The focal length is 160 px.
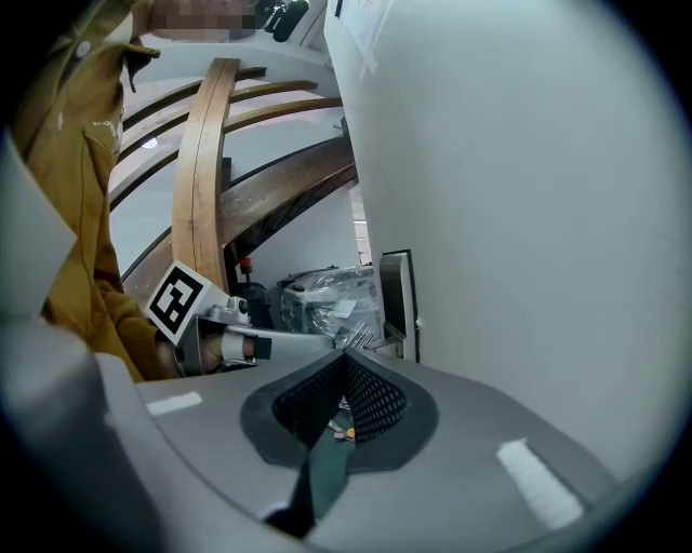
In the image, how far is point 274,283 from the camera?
6.163 ft

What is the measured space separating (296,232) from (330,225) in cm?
55.0

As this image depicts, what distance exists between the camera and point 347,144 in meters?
0.975

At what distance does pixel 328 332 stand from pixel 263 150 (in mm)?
2389

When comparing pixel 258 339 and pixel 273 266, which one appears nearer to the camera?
pixel 258 339

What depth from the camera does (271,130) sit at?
69.43 inches

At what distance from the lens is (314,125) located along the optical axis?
2105 millimetres

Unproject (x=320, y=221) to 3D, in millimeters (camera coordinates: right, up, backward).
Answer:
(-380, 741, -2295)

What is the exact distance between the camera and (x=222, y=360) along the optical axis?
0.121 m

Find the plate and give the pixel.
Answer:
(397, 295)

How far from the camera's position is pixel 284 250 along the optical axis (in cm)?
197.8

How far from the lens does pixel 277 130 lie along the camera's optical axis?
180.3 cm

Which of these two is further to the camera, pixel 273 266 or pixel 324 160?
pixel 273 266

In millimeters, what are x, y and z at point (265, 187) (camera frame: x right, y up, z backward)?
(-389, 410, -683)

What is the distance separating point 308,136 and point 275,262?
2.039 meters

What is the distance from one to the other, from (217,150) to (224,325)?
0.690 m

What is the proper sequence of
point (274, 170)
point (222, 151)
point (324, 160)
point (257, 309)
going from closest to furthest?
point (222, 151) < point (274, 170) < point (324, 160) < point (257, 309)

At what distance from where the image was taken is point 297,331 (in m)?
0.998
